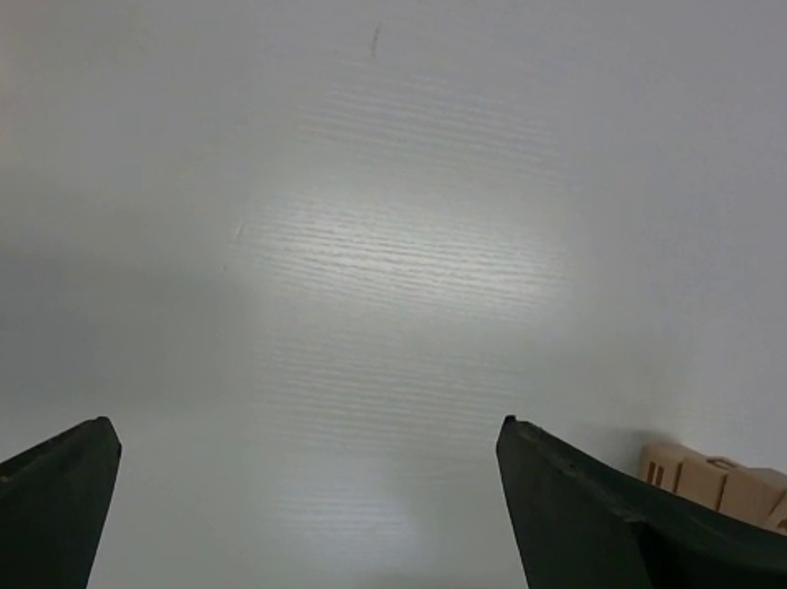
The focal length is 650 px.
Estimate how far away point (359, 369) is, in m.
0.348
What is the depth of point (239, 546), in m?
0.352
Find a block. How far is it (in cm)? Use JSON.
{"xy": [701, 481], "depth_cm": 36.7}
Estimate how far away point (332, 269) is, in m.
0.333
